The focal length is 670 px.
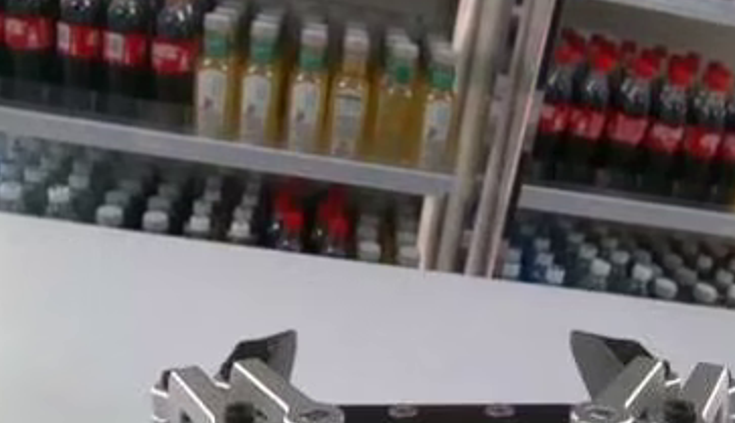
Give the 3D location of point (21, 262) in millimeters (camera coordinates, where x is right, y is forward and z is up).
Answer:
(-245, 485, -35)

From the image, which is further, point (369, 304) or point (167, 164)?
point (167, 164)

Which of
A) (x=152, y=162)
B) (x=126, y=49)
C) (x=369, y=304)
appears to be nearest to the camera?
(x=369, y=304)

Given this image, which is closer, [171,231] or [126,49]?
[126,49]

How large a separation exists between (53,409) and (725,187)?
1151mm

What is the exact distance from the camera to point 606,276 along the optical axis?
1.18 metres

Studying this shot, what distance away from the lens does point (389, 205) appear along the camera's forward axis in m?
1.35

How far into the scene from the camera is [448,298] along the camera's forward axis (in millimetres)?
542

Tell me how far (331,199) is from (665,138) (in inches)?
23.68

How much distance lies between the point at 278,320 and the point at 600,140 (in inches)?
33.09

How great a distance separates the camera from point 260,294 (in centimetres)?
50.1

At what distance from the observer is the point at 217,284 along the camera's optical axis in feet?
1.65

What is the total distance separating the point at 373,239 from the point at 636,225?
61.9 centimetres

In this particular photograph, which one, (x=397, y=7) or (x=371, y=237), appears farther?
(x=397, y=7)

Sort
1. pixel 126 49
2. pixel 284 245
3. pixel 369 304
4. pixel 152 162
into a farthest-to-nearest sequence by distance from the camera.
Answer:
1. pixel 152 162
2. pixel 284 245
3. pixel 126 49
4. pixel 369 304

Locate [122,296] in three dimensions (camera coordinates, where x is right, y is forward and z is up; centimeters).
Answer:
(-16.8, 46.8, -5.8)

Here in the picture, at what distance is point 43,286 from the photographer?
463mm

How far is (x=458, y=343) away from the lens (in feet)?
1.58

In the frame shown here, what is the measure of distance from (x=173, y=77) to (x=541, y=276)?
713 mm

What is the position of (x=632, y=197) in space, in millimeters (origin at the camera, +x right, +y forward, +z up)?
(462, 1141, 25)

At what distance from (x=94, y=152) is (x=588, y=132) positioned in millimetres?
900

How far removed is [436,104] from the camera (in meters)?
1.07

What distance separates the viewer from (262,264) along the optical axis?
54.5 cm
